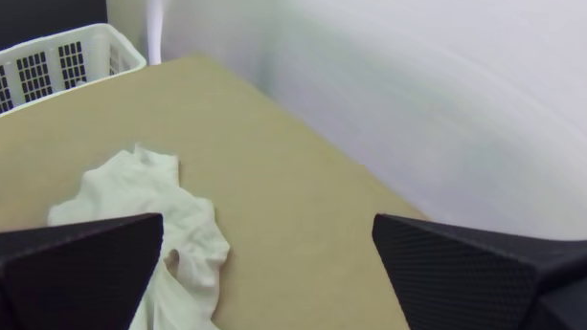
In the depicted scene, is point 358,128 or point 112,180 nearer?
point 112,180

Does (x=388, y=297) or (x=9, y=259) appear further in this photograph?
(x=388, y=297)

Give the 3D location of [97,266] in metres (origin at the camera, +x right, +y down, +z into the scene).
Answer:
(-0.044, 0.024, 0.063)

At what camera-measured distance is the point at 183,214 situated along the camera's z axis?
38.4 centimetres

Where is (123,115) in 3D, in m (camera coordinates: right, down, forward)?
(-0.300, -0.084, 0.520)

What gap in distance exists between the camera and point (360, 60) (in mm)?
538

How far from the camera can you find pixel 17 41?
1.015 meters

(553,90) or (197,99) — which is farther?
(197,99)

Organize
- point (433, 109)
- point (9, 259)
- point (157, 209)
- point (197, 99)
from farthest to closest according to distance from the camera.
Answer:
point (197, 99) > point (433, 109) > point (157, 209) > point (9, 259)

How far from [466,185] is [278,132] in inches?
12.78

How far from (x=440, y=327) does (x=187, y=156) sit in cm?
45.2

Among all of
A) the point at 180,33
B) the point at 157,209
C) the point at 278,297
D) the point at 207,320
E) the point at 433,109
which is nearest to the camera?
the point at 207,320

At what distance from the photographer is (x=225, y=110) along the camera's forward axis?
574mm

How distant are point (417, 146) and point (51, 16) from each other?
5.144ft

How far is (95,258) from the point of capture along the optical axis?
0.205 feet

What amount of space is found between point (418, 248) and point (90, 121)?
570 millimetres

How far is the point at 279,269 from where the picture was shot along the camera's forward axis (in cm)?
36.1

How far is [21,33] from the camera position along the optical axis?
39.77 inches

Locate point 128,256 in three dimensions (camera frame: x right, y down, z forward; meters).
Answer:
(-0.043, 0.025, 0.077)

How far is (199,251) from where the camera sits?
0.354 m

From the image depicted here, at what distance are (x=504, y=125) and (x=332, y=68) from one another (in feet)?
1.057

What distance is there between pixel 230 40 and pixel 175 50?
0.304 meters

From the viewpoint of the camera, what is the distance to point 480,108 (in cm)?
41.7
